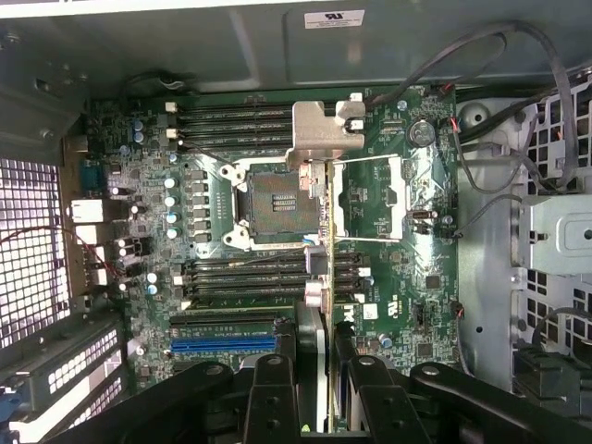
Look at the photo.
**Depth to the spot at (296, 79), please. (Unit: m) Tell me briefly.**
0.277 m.

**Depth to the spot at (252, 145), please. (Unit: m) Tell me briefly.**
0.295 m.

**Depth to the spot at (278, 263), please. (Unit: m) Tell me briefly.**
0.302 m.

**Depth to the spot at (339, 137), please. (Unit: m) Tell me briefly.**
0.126 m.

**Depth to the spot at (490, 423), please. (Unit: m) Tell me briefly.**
0.083 m.

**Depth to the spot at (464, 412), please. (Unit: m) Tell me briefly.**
0.090 m.

